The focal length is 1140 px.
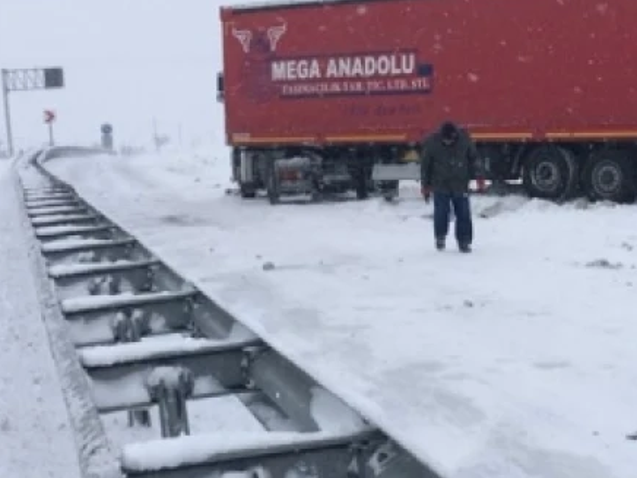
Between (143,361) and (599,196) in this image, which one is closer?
(143,361)

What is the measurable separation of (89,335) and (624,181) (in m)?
14.5

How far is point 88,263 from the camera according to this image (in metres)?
8.12

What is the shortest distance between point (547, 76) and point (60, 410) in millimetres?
13725

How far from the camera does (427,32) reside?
20.7 meters

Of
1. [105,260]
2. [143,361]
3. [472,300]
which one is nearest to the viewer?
[143,361]

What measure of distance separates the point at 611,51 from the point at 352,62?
5613 mm

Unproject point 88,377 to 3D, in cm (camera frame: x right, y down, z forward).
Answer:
(-85, 52, 442)

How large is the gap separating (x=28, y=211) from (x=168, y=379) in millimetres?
10203

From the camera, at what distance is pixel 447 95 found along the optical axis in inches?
812

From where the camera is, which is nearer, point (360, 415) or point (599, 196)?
point (360, 415)

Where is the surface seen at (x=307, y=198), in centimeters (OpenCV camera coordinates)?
(-21, -86, 2409)

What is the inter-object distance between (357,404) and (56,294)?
130 inches

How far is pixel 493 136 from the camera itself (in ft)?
66.3

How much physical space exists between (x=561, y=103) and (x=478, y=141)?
78.3 inches

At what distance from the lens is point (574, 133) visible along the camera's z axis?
19098 millimetres

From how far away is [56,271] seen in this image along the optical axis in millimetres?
7217

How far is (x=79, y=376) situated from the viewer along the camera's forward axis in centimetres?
441

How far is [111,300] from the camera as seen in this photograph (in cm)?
585

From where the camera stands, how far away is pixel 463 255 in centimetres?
1359

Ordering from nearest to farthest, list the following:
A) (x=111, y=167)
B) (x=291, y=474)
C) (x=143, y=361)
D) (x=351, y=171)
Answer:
(x=291, y=474) → (x=143, y=361) → (x=351, y=171) → (x=111, y=167)

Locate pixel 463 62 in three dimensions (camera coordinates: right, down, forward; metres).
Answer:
(2.61, -3.19, 20.30)
